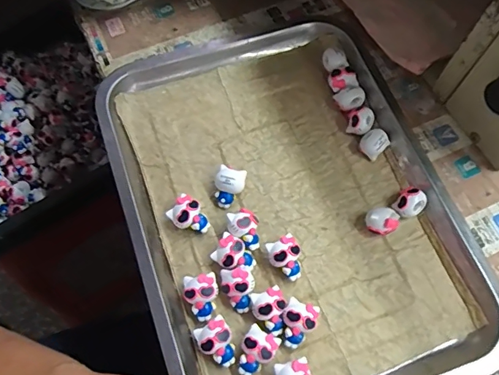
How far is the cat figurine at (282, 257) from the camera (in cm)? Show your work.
Edges: (289, 233), (289, 280)
Real size: about 3.8 cm
Size in the image = 280 - 233 = 47 px
Focal length: about 450 px
Depth = focal length * real size / size in the image = 450 * 3.8 / 47 = 36.4 cm
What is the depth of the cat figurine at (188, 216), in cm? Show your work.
Edges: (174, 204), (207, 230)
Real size: about 3.5 cm
Size in the image = sqrt((207 - 174)^2 + (230 - 204)^2) = 42 px
Depth = focal length * real size / size in the image = 450 * 3.5 / 42 = 37.5 cm
